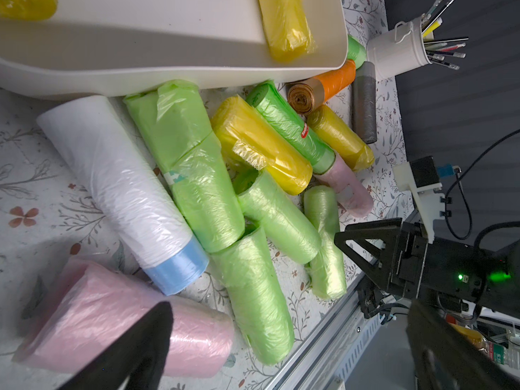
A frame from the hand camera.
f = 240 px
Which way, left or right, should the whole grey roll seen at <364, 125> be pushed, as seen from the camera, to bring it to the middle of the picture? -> Left
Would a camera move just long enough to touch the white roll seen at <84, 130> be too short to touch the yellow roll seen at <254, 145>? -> Yes
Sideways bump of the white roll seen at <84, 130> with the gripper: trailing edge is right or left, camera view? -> Right
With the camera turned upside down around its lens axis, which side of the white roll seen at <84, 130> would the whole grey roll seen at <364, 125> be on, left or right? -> Left
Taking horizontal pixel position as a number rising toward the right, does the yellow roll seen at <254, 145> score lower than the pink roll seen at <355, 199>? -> Yes
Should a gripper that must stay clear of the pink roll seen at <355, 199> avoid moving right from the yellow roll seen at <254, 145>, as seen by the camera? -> Yes
